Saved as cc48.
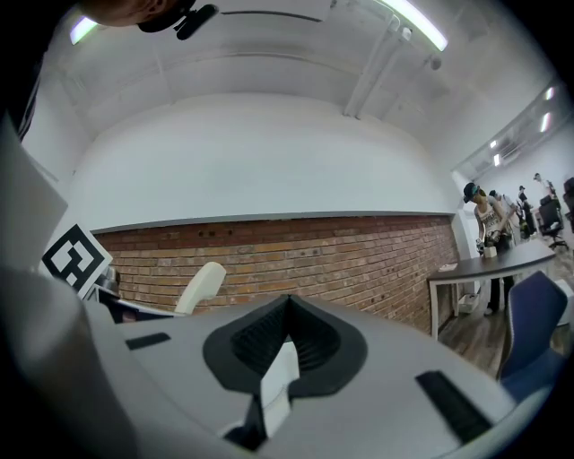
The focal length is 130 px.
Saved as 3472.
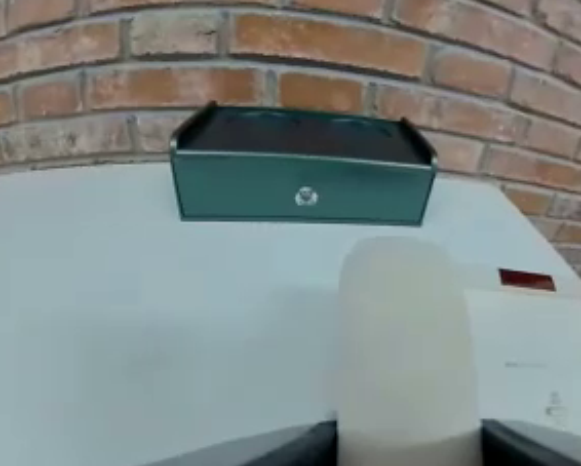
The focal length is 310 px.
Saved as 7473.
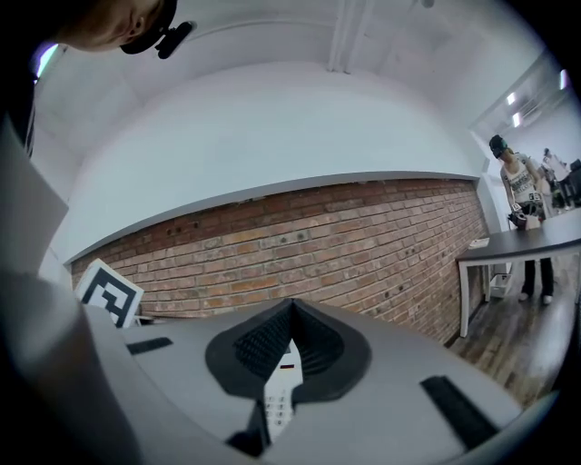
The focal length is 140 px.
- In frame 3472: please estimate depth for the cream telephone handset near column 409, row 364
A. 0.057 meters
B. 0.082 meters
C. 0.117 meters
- B. 0.082 meters
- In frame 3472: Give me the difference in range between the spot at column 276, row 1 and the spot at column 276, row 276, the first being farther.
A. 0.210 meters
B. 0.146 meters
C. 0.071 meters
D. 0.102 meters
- C. 0.071 meters
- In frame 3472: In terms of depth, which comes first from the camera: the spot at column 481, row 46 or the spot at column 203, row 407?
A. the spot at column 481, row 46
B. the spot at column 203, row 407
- B. the spot at column 203, row 407
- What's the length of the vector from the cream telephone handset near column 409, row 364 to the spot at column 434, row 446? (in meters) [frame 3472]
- 0.025 meters.
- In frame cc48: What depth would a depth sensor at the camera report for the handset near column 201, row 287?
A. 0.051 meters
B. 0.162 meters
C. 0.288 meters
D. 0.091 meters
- B. 0.162 meters
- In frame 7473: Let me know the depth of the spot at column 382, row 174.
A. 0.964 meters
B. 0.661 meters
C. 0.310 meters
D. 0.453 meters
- B. 0.661 meters
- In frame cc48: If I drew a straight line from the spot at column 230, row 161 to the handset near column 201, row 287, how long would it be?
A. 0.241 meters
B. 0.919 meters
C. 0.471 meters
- B. 0.919 meters
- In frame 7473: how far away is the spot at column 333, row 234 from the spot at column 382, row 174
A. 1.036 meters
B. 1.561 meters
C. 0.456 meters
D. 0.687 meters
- C. 0.456 meters
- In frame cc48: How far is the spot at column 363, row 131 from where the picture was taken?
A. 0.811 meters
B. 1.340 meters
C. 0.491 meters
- B. 1.340 meters
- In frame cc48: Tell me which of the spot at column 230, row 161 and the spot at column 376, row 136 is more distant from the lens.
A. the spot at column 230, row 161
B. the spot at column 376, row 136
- B. the spot at column 376, row 136
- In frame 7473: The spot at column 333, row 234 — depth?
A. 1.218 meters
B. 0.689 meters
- B. 0.689 meters
